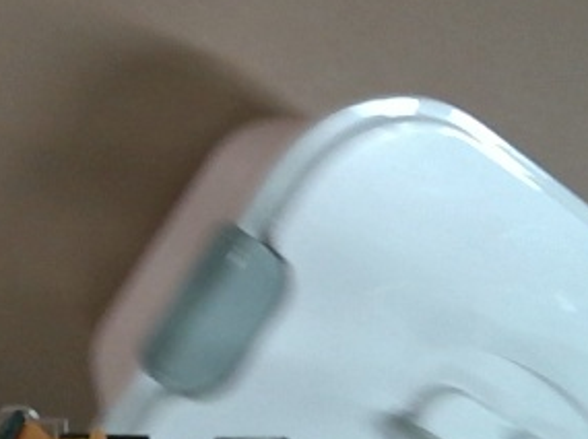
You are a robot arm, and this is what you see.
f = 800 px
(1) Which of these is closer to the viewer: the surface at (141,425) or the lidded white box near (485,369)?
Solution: the surface at (141,425)
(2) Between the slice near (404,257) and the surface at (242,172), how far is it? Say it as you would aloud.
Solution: no slice in view
